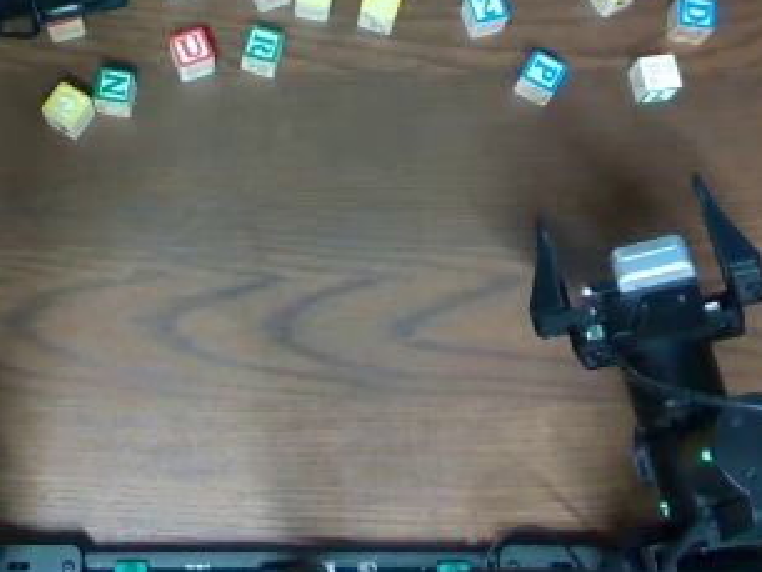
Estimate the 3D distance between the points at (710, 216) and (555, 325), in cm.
11.8
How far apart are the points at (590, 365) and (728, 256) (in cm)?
11.7
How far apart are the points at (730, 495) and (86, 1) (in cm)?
52.4
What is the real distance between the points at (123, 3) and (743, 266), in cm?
45.9
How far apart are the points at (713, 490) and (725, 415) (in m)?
0.048
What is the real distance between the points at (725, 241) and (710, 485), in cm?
15.6
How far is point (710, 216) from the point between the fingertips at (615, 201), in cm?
6.5
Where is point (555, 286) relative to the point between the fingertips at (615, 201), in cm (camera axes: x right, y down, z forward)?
-4.9, 5.3, -3.2
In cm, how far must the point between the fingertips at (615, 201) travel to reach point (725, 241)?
8.1
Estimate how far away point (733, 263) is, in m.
0.688
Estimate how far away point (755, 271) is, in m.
0.701
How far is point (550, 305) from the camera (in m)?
0.722
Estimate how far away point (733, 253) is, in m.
0.692
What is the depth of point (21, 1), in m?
0.815
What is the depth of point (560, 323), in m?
0.719
